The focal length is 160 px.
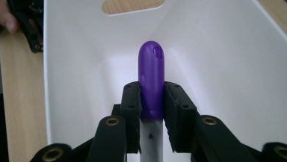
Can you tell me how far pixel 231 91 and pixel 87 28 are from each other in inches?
7.93

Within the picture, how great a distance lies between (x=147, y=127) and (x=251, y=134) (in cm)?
16.2

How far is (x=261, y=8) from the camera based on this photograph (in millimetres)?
145

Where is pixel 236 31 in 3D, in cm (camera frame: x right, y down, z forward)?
(9.8, -5.3, 17.5)

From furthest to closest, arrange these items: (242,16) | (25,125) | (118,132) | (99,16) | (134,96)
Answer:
(25,125) → (99,16) → (242,16) → (134,96) → (118,132)

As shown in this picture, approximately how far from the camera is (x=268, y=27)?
0.14 metres

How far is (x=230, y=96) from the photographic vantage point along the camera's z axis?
8.27 inches

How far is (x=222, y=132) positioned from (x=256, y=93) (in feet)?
0.46

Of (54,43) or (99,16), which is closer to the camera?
(54,43)

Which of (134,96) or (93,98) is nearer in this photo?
(134,96)

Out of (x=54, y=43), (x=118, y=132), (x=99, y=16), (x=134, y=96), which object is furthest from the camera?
(x=99, y=16)

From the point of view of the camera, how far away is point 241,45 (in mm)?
174

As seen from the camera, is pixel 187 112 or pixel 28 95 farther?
pixel 28 95

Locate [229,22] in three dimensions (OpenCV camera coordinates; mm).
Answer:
(94, -64, 182)

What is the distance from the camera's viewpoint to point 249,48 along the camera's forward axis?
166 millimetres

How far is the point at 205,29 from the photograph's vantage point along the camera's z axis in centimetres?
22.0

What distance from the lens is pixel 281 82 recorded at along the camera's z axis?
0.14 m

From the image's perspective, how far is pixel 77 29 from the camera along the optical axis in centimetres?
19.7

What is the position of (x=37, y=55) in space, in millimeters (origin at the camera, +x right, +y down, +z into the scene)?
(-184, -44, 275)

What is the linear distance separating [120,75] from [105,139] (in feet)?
0.69

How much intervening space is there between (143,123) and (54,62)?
83mm

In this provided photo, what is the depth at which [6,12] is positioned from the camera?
0.21 metres
